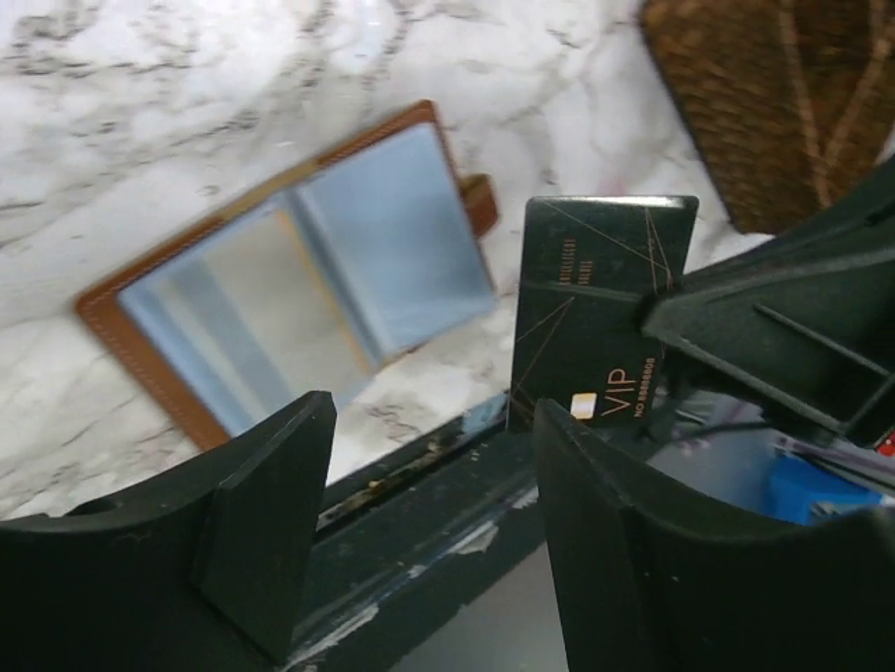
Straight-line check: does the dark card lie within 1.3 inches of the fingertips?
no
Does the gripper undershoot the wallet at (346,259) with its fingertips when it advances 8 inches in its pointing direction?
no
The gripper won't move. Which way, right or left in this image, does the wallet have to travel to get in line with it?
right
